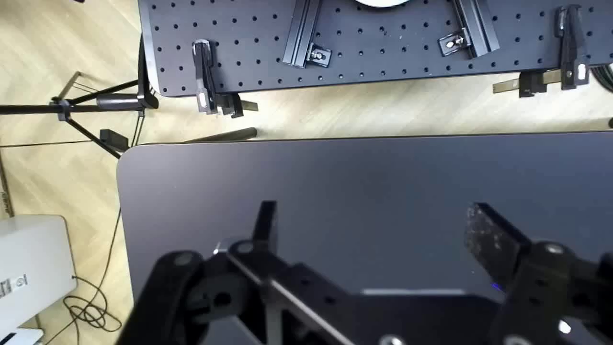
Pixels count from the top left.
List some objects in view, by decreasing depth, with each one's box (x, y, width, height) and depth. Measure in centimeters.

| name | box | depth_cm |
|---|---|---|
| black cable | [45, 112, 100, 233] | 180.6 |
| white box | [0, 215, 77, 123] | 159.5 |
| black tripod | [0, 36, 257, 123] | 137.4 |
| black metal bracket | [136, 35, 23, 74] | 134.4 |
| black clamp | [192, 39, 66, 79] | 51.9 |
| black metal bracket | [192, 39, 25, 75] | 51.1 |
| black perforated metal board | [139, 0, 474, 96] | 50.0 |
| black metal bracket | [283, 0, 49, 68] | 49.8 |
| black metal bracket | [438, 0, 62, 58] | 46.6 |
| black clamp | [493, 5, 96, 93] | 46.3 |
| black metal bracket | [555, 4, 34, 86] | 45.9 |

